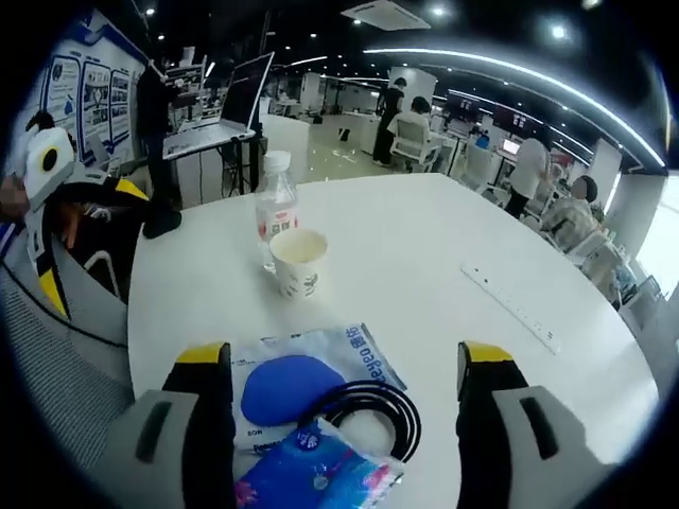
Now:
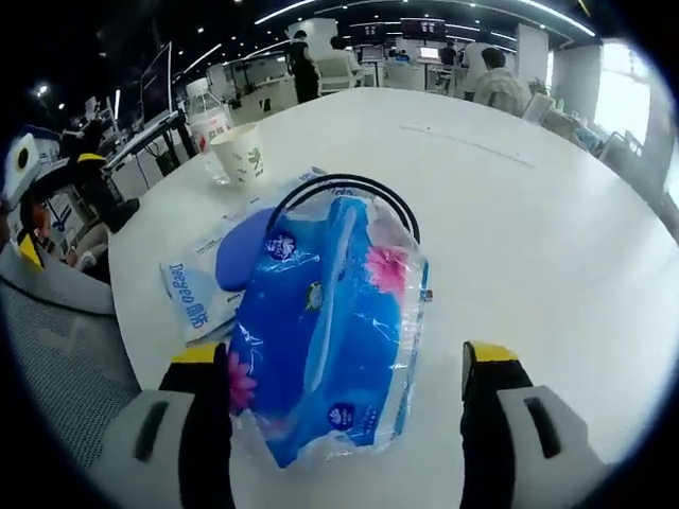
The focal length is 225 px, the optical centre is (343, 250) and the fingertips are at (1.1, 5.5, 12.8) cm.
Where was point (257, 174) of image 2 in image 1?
[307, 294]
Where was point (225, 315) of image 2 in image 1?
[244, 445]
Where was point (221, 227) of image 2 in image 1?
[256, 348]
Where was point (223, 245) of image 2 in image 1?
[255, 373]
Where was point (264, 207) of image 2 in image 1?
[304, 350]
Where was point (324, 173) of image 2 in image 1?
[370, 342]
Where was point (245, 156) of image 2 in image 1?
[302, 280]
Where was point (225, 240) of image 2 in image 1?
[258, 369]
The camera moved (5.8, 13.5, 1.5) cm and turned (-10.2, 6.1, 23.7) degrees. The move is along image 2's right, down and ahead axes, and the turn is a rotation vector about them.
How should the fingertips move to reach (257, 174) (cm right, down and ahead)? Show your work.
Same point in image 1: (307, 294)
Lens distortion: too large to triangulate
Estimated depth ≈ 28.3 cm
Right of the camera ≈ -12.0 cm
Down from the camera ≈ -10.5 cm
From the fingertips = (right, down, depth) - fingertips = (-12.0, -10.5, 28.3) - (1.1, 5.5, 12.8) = (-13.1, -16.0, 15.5) cm
Would closing now pinch that exact spot? no
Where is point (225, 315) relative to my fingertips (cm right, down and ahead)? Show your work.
Same point in image 1: (244, 445)
Lens distortion: too large to triangulate
Estimated depth ≈ 14.8 cm
Right of the camera ≈ -9.0 cm
Down from the camera ≈ 5.0 cm
From the fingertips = (right, down, depth) - fingertips = (-9.0, 5.0, 14.8) - (1.1, 5.5, 12.8) = (-10.1, -0.5, 2.0) cm
Would closing now pinch that exact spot? no
